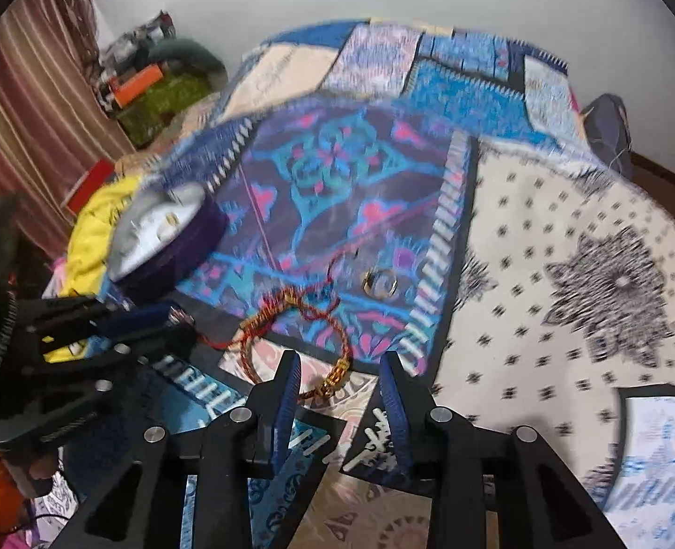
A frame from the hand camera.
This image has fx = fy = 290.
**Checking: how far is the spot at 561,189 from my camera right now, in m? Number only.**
0.162

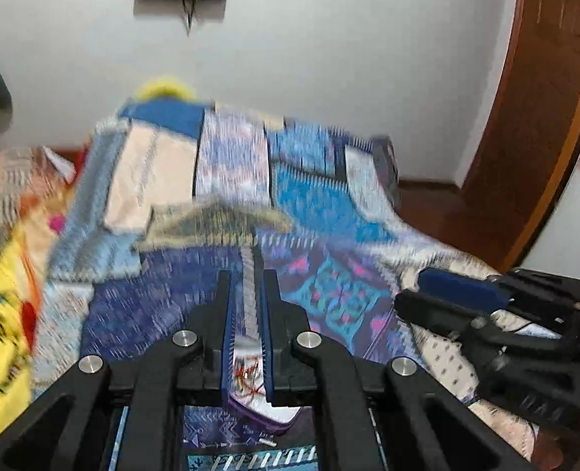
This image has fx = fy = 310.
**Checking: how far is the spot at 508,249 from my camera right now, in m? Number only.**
1.628

